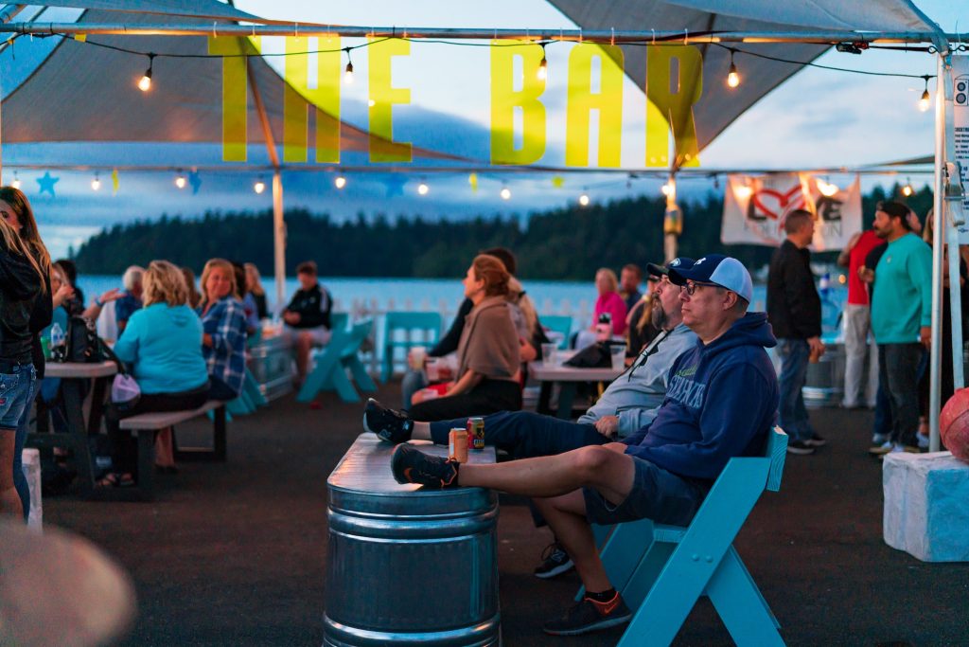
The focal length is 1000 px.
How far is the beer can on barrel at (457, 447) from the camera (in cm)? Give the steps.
Opposite edges: (459, 428), (459, 463)
True span ≈ 11.1 cm
Span in the image = 463 − 428 = 35 px
Distance from the camera = focal length × true span / span in the image = 1000 × 11.1 / 35 = 317.1 cm
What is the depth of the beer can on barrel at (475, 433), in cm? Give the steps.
Opposite edges: (475, 416), (476, 449)
True span ≈ 11.6 cm
Span in the image = √((476 − 475)² + (449 − 416)²) = 33 px
Distance from the camera = focal length × true span / span in the image = 1000 × 11.6 / 33 = 351.5 cm
